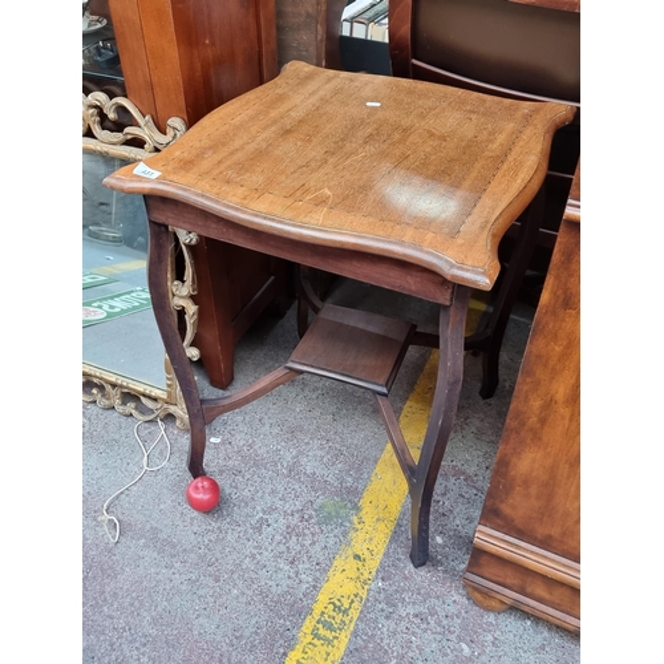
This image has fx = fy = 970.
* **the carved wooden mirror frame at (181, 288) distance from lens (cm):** 194
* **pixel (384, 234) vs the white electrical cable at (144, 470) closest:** pixel (384, 234)
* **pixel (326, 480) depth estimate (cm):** 197
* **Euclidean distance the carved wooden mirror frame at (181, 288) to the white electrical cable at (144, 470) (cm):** 38
